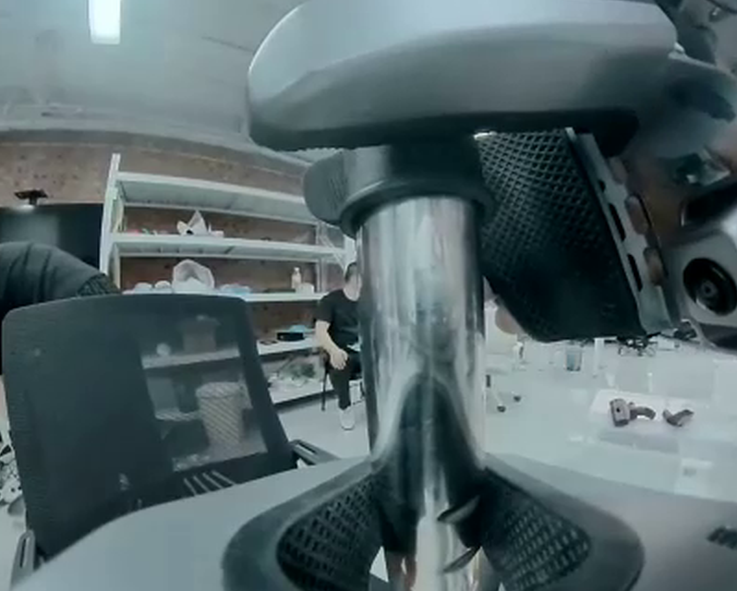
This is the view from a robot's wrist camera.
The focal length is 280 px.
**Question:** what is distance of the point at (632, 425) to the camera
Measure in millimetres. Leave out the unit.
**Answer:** 790

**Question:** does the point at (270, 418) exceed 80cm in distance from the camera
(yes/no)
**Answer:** No

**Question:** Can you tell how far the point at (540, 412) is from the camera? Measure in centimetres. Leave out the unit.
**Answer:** 204.8

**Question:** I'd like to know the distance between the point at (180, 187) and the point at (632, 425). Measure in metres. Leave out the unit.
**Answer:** 3.210

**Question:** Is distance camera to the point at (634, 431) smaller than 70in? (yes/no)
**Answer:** Yes

